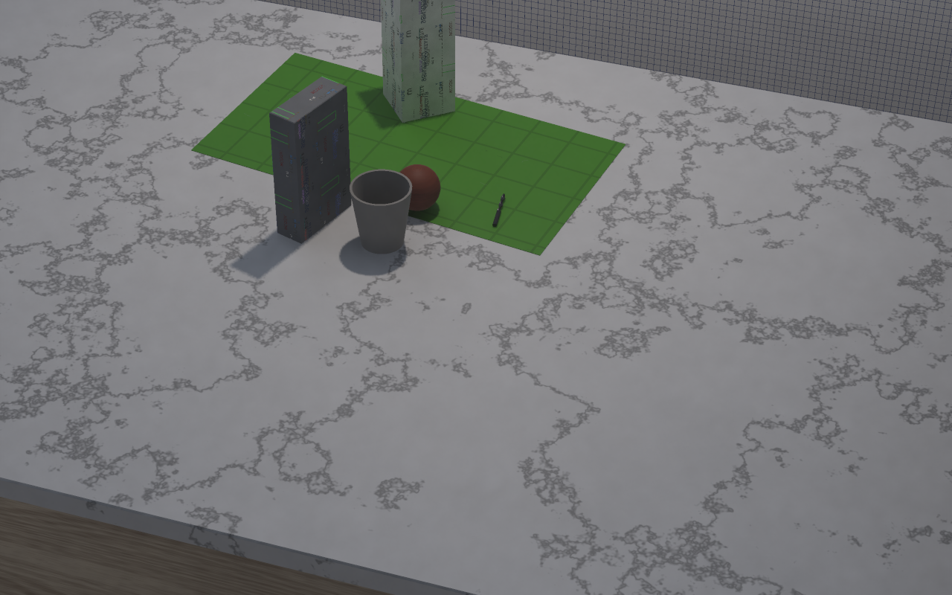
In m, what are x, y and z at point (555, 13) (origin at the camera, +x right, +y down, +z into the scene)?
(0.116, -0.412, 2.940)

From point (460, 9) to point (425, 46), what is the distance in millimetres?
434

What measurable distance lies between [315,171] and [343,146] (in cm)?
5.4

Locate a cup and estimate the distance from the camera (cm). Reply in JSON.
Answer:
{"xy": [381, 209], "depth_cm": 235.7}

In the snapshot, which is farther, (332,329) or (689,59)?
(689,59)

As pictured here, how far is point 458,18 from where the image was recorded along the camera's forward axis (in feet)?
9.84

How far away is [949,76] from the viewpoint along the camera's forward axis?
110.25 inches

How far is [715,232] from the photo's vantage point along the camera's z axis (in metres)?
2.45

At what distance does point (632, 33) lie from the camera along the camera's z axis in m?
2.92

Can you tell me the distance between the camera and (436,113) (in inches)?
103.91

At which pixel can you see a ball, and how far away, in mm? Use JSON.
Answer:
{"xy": [422, 186], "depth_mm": 2440}

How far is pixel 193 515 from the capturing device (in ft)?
6.78

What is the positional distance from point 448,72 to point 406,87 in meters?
0.06

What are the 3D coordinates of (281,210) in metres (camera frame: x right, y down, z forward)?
(-0.231, -0.104, 2.413)

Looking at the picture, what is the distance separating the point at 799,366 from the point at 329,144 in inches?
23.90

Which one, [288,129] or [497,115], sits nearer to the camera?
[288,129]

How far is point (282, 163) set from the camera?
236.7 centimetres

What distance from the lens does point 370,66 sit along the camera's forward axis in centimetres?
273.5

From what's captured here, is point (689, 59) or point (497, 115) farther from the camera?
point (689, 59)
